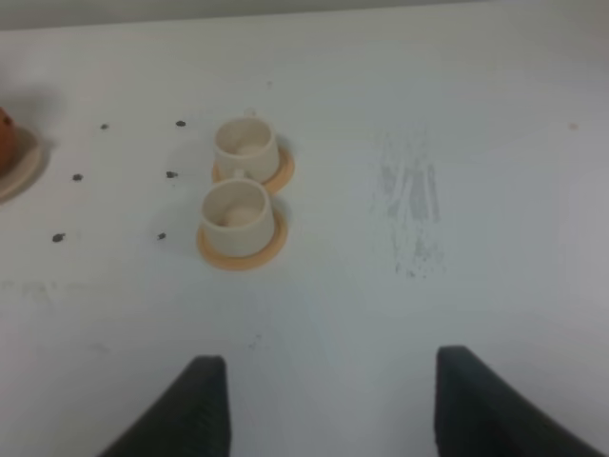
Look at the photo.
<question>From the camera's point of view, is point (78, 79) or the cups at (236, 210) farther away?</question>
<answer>point (78, 79)</answer>
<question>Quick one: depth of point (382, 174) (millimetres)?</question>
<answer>502 millimetres</answer>
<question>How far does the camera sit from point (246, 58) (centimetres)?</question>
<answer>63.9 centimetres</answer>
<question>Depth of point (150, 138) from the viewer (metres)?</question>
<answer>0.564 metres</answer>
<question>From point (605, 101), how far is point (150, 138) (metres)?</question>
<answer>0.431 metres</answer>
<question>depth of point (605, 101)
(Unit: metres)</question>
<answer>0.535 metres</answer>
